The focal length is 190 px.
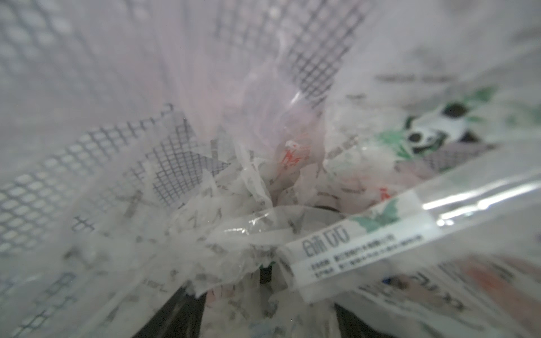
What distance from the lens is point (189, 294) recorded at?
7.7cm

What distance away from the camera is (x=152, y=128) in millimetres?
55

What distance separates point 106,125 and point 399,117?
2.93 inches

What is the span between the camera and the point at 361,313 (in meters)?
0.07

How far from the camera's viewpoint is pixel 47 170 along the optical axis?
46 mm

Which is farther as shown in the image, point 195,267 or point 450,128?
point 195,267

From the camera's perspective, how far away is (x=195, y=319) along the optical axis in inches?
3.27

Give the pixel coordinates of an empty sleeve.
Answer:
[410,226]

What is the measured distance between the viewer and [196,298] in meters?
0.08

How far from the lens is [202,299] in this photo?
0.09 m

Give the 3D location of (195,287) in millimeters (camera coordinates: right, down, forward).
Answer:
(-32, 47, 82)

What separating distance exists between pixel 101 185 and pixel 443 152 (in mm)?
94

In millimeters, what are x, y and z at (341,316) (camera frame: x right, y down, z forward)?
(30, 56, 77)

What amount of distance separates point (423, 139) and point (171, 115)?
0.07 meters

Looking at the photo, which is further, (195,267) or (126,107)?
(195,267)

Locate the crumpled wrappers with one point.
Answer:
[234, 234]

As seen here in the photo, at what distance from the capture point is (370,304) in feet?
0.20

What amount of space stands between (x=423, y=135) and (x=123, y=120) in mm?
77
